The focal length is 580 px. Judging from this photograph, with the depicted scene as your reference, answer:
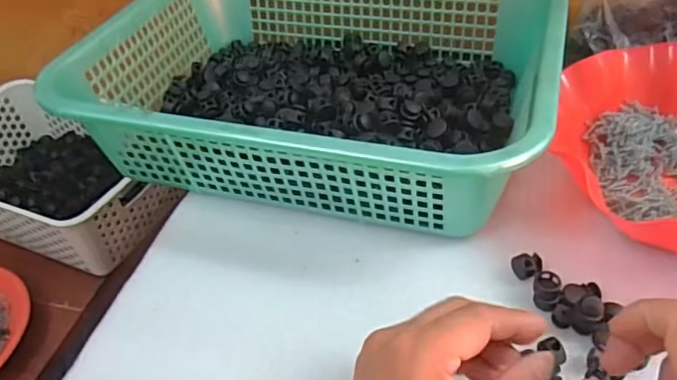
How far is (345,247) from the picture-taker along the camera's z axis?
0.43 m

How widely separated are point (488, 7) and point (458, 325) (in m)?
0.39

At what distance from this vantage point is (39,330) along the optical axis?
2.133ft

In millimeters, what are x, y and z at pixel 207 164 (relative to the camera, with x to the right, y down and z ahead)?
(-101, -20, 449)

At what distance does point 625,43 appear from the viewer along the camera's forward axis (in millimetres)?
487

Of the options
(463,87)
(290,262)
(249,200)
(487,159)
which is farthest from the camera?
(463,87)

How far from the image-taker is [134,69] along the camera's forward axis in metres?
0.54

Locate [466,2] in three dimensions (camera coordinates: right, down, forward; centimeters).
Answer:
(12.7, -18.5, 56.1)

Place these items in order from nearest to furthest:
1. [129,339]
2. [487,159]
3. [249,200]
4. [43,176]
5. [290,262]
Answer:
[487,159], [129,339], [290,262], [249,200], [43,176]

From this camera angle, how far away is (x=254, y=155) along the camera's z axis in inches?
16.22

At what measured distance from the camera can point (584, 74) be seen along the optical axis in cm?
47.1

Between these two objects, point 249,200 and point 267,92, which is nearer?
point 249,200

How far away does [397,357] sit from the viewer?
258 mm

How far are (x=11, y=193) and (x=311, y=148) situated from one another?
506mm

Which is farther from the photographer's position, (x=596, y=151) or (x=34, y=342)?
(x=34, y=342)

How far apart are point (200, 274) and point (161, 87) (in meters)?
0.23

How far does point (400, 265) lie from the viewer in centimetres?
41.7

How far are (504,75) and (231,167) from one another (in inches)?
11.38

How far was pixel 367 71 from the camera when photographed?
57.4 cm

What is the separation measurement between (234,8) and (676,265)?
0.50 metres

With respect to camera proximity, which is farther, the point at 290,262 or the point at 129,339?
the point at 290,262

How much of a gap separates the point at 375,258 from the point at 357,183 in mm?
61

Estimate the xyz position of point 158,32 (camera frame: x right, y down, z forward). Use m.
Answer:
(-0.175, -0.155, 0.569)
